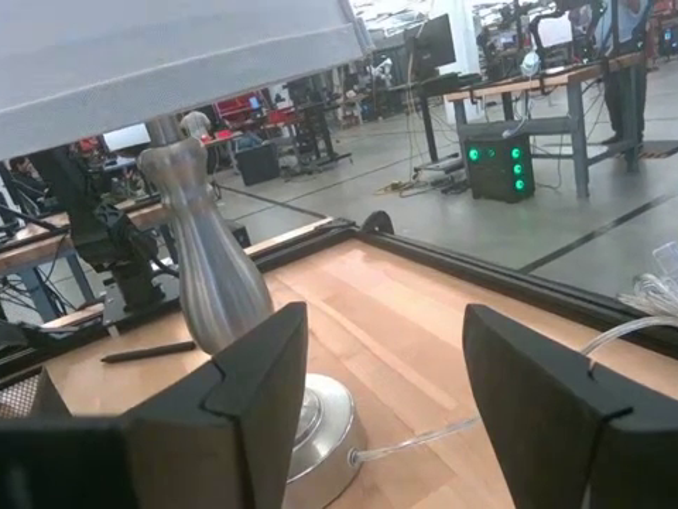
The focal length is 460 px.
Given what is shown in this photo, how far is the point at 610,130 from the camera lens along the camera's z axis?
3573 mm

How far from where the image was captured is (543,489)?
73 millimetres

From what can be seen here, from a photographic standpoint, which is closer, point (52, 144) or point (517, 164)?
point (52, 144)

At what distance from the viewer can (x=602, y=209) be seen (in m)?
2.769

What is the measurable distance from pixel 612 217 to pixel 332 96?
10.870ft

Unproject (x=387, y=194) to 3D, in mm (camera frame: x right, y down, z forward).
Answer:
(459, -563, 4300)

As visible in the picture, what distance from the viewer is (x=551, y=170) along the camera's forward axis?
140.77 inches

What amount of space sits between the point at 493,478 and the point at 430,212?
11.017ft

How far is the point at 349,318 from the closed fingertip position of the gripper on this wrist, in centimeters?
43.8

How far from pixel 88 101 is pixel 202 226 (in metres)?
0.139

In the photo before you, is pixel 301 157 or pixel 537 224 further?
pixel 301 157

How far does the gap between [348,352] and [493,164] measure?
3.232 m

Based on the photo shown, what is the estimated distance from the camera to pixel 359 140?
17.458 feet

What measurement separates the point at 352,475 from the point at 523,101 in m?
3.865

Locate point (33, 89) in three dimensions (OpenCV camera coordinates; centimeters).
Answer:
(-9.6, -5.1, 14.4)

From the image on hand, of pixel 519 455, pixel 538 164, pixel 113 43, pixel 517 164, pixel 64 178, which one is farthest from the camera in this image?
pixel 538 164

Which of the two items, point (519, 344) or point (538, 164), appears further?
point (538, 164)

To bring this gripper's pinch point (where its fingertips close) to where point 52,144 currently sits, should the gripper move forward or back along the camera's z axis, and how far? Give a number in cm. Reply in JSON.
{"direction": "forward", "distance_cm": 3.8}

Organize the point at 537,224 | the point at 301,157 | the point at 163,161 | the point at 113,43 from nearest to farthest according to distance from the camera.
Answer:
the point at 113,43
the point at 163,161
the point at 537,224
the point at 301,157

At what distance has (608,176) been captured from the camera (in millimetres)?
3311

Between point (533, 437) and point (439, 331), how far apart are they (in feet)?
1.310

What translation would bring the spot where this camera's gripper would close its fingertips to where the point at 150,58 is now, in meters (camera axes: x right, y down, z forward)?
(-0.074, -0.082, 0.041)

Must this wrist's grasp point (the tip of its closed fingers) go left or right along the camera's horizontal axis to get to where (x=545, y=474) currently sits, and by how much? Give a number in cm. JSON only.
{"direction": "right", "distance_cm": 2.0}

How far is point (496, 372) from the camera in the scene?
8.8 centimetres

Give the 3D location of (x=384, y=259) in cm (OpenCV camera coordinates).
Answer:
(7.0, 0.7, 69.2)

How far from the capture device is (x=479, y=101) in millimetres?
3571

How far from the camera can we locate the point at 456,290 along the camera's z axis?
539 mm
